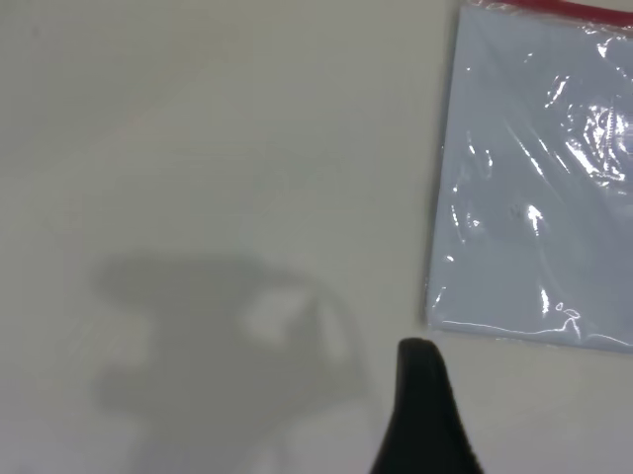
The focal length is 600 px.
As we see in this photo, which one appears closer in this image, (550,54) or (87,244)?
(87,244)

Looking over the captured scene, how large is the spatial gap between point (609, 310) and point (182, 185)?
0.30 meters

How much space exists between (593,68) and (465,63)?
0.10 metres

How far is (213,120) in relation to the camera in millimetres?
390

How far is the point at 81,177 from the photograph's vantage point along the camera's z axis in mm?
372

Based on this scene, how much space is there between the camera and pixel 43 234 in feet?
1.19

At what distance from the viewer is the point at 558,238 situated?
1.372 ft

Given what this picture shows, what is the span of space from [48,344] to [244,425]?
0.12m

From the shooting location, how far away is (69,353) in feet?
1.17

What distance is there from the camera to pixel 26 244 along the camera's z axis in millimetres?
361

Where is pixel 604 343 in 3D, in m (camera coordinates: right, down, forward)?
(0.190, 0.067, 0.414)

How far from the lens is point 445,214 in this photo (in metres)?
0.41

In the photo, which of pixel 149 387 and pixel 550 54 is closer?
pixel 149 387

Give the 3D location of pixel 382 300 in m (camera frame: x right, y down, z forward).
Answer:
(0.038, 0.037, 0.392)

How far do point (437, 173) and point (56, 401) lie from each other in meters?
0.28

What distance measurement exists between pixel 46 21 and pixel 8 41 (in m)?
0.03

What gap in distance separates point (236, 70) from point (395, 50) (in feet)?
0.36

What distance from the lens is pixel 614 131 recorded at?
43.3 centimetres

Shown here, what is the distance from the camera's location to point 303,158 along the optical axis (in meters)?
0.40

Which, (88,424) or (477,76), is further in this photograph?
(477,76)

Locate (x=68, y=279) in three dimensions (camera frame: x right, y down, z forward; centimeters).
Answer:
(-15.1, 2.1, 36.2)
